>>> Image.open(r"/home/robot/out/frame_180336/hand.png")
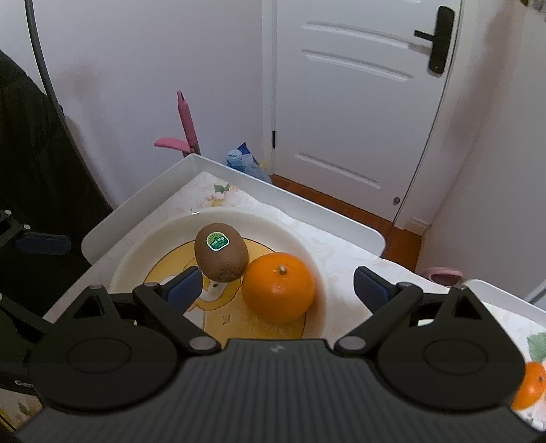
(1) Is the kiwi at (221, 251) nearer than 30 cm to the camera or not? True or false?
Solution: True
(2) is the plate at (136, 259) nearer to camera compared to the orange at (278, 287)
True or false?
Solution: False
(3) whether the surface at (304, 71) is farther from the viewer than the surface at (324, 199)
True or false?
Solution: False
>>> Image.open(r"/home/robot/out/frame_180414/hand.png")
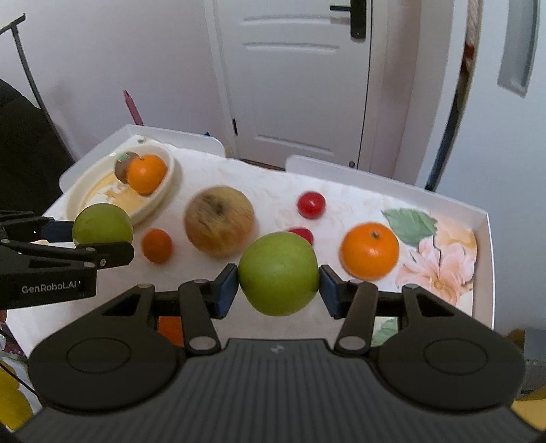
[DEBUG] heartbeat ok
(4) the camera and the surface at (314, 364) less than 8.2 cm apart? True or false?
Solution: True
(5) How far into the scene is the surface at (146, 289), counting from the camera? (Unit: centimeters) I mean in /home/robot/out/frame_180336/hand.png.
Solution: It's 8.3 cm away.
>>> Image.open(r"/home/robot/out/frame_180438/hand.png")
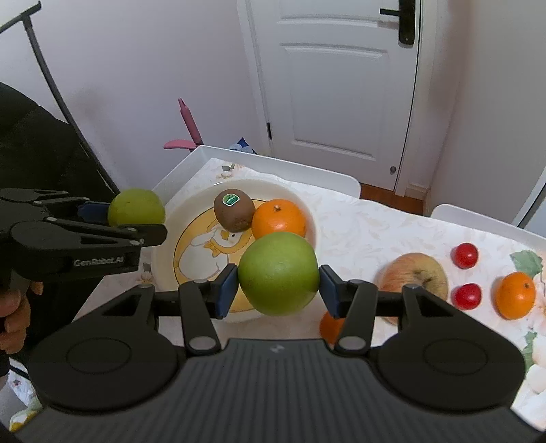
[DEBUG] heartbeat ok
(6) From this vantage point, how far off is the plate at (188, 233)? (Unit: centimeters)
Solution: Looks like 32.4 cm.
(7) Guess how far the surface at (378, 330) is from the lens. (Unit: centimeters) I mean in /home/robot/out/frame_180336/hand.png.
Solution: Approximately 6.1 cm.
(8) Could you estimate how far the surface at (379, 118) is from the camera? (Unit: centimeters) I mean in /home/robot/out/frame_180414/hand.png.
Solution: That's 104.8 cm.
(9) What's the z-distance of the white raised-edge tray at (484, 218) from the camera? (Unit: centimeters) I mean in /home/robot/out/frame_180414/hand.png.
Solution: Estimated at 22.9 cm.
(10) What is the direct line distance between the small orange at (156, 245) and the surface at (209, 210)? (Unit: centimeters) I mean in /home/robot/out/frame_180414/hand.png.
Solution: 7.6 cm or so.
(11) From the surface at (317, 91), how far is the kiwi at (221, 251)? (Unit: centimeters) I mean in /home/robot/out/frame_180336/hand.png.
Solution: Roughly 104.2 cm in a straight line.
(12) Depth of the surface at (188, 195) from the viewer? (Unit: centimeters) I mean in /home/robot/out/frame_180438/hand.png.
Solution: Around 36.9 cm.
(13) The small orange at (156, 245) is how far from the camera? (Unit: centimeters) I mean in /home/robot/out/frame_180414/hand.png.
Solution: I'd say 24.7 cm.
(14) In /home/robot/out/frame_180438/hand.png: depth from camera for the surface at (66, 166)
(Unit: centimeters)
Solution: Maybe 43.7 cm.
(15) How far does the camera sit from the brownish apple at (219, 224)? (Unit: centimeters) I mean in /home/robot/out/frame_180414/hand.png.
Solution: Somewhere near 22.8 cm.
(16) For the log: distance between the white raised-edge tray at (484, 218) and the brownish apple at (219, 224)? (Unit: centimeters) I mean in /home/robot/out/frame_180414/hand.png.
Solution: I'd say 30.1 cm.
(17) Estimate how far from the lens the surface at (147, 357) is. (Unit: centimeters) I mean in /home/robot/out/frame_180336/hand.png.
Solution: Its depth is about 4.7 cm.
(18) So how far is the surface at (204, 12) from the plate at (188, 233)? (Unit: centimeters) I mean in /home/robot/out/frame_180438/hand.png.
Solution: roughly 97.8 cm
